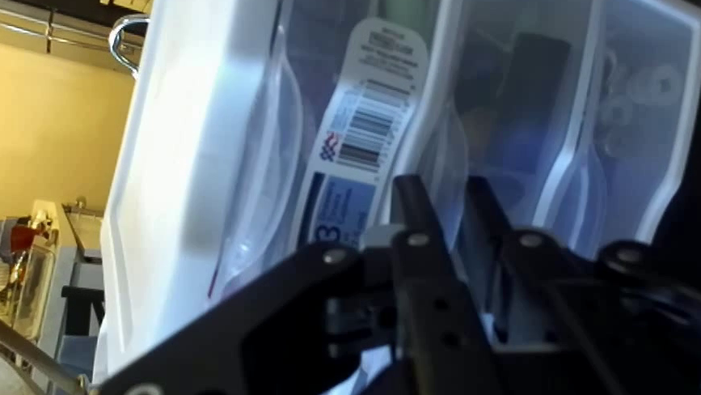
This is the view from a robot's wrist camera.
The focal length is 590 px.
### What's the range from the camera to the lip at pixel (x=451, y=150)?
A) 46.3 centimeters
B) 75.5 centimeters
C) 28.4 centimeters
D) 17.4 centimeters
D

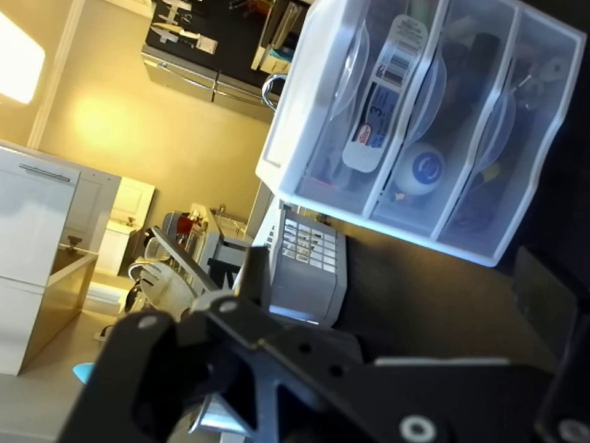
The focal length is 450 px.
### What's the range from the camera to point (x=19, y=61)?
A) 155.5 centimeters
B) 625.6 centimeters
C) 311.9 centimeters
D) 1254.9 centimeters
C

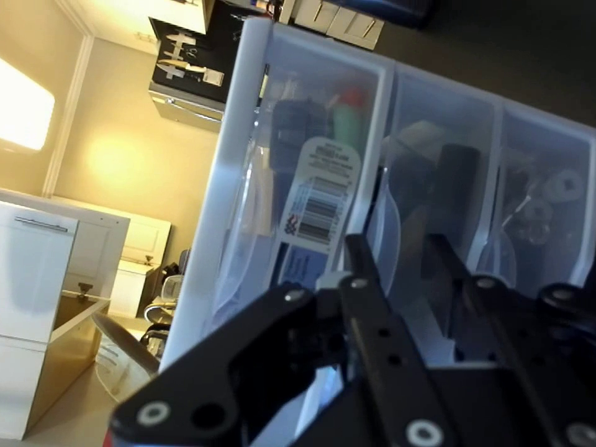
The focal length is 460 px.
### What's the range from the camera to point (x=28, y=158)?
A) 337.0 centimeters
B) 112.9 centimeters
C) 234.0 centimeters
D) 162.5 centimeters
A

